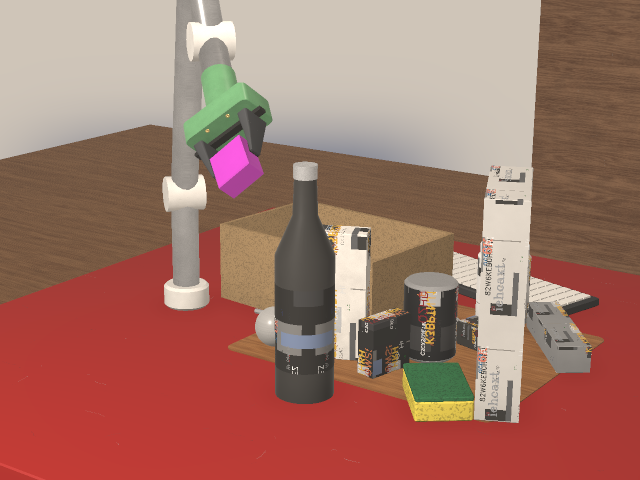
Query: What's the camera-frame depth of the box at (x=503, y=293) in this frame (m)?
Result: about 1.46 m
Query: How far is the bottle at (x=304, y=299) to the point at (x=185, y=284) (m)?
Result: about 0.41 m
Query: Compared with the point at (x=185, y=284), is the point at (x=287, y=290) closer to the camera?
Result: yes
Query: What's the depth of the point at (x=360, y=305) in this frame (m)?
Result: about 1.67 m
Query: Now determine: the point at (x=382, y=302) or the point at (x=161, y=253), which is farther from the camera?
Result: the point at (x=161, y=253)
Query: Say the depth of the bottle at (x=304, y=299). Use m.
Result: about 1.52 m
